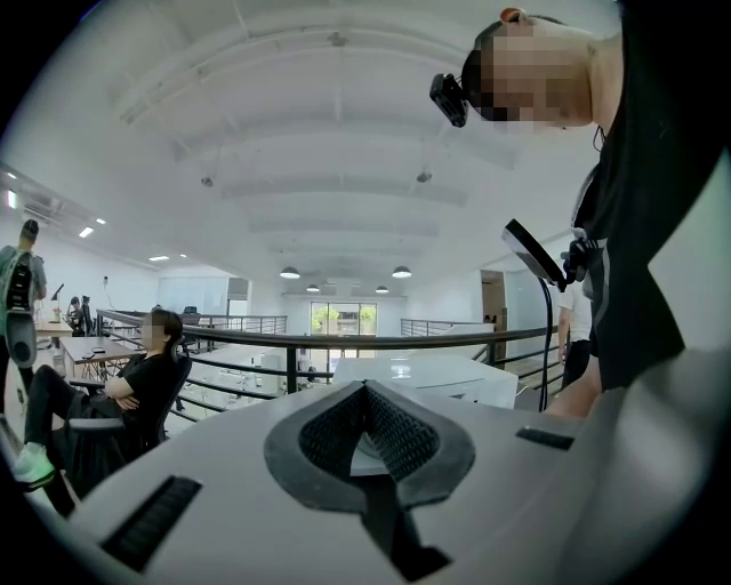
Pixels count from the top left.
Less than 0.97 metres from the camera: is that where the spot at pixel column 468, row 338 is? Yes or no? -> no
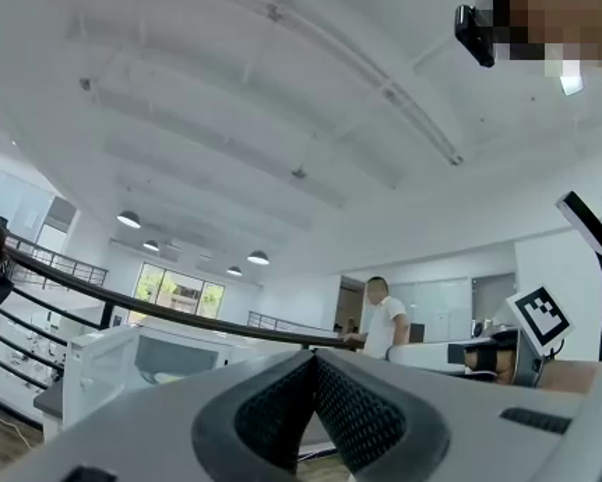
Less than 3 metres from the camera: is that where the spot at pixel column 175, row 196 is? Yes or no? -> no
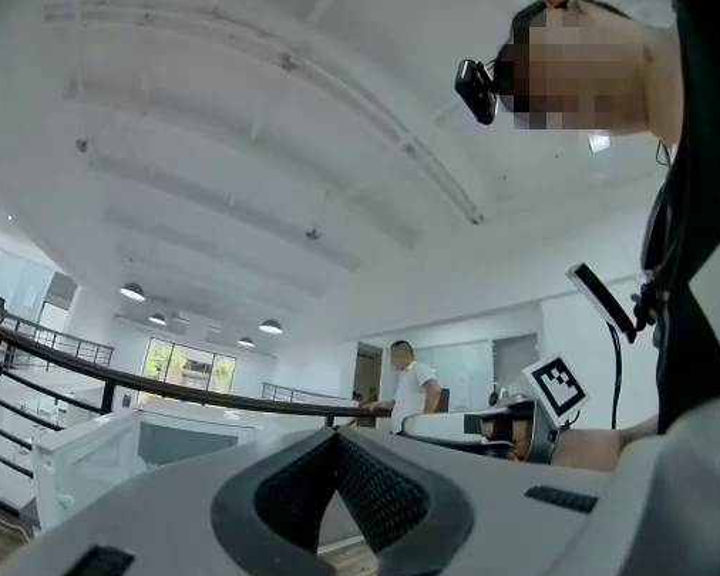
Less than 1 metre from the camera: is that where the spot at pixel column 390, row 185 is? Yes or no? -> no
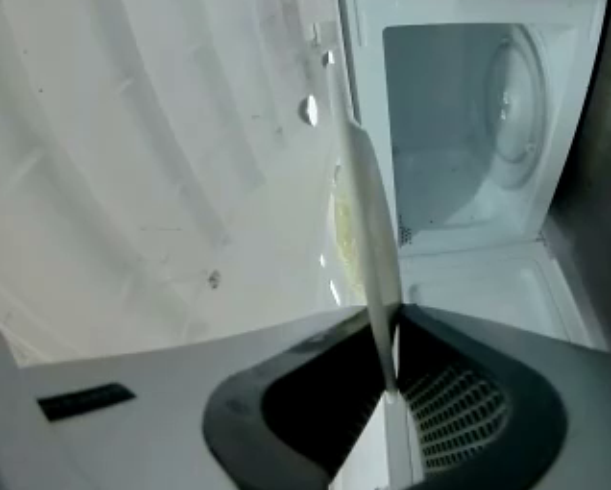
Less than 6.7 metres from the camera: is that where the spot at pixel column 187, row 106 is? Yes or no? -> yes
